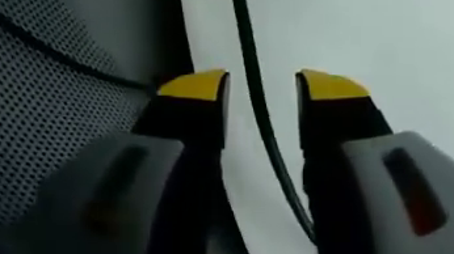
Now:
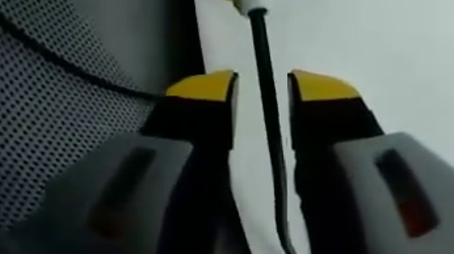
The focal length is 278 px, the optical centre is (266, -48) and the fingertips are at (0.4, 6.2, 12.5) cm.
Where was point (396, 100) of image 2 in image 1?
[389, 89]
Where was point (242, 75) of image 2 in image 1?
[232, 72]
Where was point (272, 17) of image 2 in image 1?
out of view
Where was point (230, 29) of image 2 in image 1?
[215, 17]
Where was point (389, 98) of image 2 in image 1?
[381, 88]
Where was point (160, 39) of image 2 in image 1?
[147, 29]
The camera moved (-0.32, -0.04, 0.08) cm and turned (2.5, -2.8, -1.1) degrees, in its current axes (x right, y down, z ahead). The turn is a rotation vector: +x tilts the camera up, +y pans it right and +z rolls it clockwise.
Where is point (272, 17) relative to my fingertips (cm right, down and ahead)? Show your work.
Match in image 1: out of view, so can't triangulate
Depth by eye ≈ 24.5 cm
Right of the camera ≈ 0.6 cm
Down from the camera ≈ 5.9 cm
From the fingertips = (right, down, depth) − fingertips = (0.6, 5.9, 24.5) − (0.4, 6.2, 12.5) = (0.2, -0.3, 12.0) cm
Between the fingers? no
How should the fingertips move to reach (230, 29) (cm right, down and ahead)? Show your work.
Match in image 1: (215, 17)
Lens distortion: small
Without the rotation = (215, 17) rotated by (-2.5, 2.8, 1.1) degrees = (227, 28)
Parallax in x = 227 − 230 = -3 px, too small to triangulate
Depth by eye ≈ 23.4 cm
Right of the camera ≈ -3.1 cm
Down from the camera ≈ 6.8 cm
From the fingertips = (right, down, depth) − fingertips = (-3.1, 6.8, 23.4) − (0.4, 6.2, 12.5) = (-3.5, 0.6, 10.9) cm
Between the fingers? no
